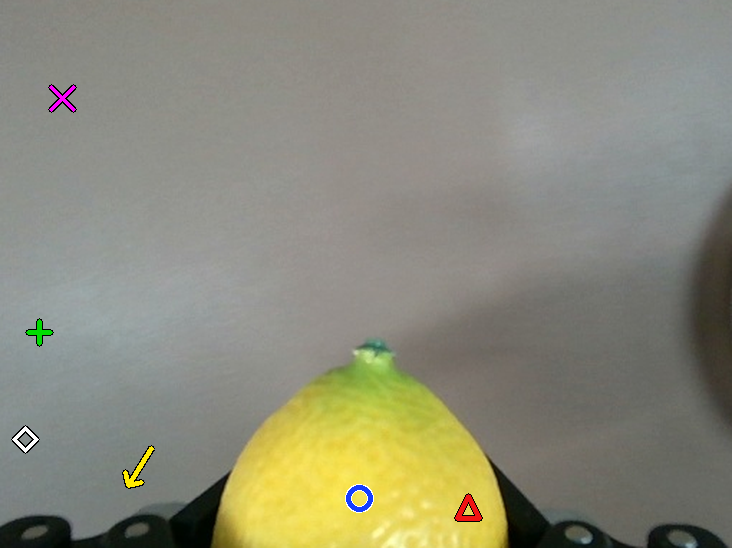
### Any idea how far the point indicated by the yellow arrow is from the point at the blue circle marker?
0.245 m.

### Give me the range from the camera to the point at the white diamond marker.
0.297 m.

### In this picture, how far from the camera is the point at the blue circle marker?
0.097 m.

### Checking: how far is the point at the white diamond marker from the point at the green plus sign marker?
0.056 m.

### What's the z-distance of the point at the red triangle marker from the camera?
0.103 m.

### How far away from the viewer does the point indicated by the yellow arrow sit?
0.297 m.

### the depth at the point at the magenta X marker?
0.291 m.

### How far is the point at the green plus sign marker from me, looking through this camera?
0.295 m.

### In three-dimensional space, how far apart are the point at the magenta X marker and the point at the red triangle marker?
0.287 m.

